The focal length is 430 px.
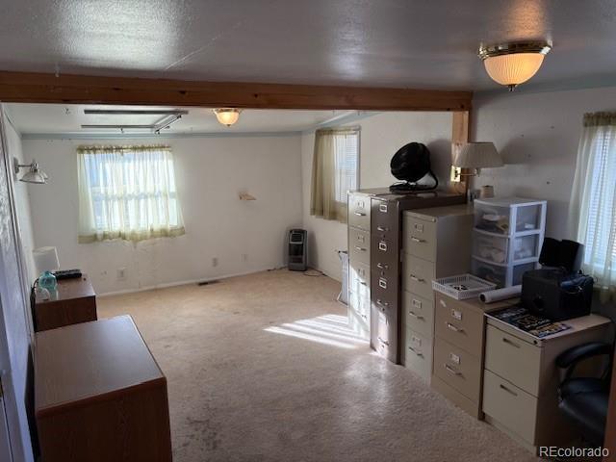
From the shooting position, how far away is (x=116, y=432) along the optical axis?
183cm

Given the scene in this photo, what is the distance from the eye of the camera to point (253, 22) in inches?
49.8

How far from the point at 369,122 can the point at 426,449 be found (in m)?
3.44

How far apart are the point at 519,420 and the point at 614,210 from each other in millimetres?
1349

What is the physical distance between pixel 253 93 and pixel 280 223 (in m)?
4.01

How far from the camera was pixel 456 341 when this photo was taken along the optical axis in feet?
9.71

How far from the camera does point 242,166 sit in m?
6.18

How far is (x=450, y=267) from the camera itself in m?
3.21

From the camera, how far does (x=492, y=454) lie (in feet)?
8.27

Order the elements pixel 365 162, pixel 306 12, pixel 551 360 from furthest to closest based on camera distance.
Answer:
pixel 365 162, pixel 551 360, pixel 306 12

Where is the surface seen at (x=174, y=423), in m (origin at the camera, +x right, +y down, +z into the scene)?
(-0.89, 1.28, 2.89)

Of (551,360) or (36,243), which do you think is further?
(36,243)

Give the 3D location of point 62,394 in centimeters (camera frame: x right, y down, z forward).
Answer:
(-102, 68, 180)

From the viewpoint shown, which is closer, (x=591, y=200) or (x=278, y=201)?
(x=591, y=200)

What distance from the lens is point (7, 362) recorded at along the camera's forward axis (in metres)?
1.56

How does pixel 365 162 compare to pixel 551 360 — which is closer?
pixel 551 360

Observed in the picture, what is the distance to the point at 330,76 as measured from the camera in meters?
2.41

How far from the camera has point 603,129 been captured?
2555mm

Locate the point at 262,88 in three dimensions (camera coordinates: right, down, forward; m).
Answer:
(-0.28, -0.87, 2.64)

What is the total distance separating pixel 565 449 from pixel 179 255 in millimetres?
4860

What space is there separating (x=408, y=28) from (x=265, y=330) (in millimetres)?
3481

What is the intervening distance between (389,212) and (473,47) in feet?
6.18

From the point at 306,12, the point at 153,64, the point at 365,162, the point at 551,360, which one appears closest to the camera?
the point at 306,12
